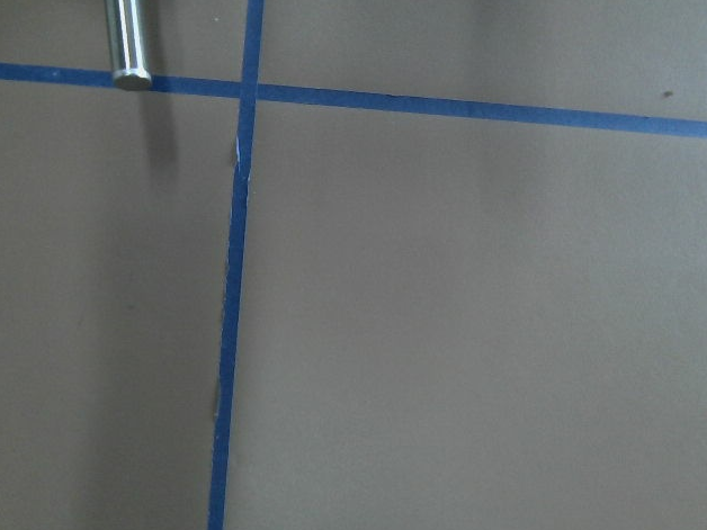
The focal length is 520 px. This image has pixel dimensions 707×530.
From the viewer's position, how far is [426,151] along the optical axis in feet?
1.059

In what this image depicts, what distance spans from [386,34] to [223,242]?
164 mm

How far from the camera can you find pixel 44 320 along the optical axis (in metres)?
0.323

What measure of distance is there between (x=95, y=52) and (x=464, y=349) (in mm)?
292

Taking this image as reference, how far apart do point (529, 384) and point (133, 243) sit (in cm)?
26.2

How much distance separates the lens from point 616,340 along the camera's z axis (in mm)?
328

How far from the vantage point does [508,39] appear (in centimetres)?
32.2

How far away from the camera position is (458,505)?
1.078 ft

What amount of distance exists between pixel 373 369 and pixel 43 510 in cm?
22.4

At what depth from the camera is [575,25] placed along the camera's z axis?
0.322 metres

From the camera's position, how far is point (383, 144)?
0.322 meters

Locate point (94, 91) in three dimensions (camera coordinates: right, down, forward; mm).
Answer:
(-159, -106, 319)

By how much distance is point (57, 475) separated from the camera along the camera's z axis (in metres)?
0.325

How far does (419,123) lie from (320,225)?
0.290ft

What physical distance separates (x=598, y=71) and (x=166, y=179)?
0.277 metres

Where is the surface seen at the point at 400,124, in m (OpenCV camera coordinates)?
(0.029, -0.087, 0.322)

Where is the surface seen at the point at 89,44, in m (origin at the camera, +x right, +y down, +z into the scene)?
(-0.162, -0.135, 0.318)

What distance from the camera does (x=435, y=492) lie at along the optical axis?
1.077 ft
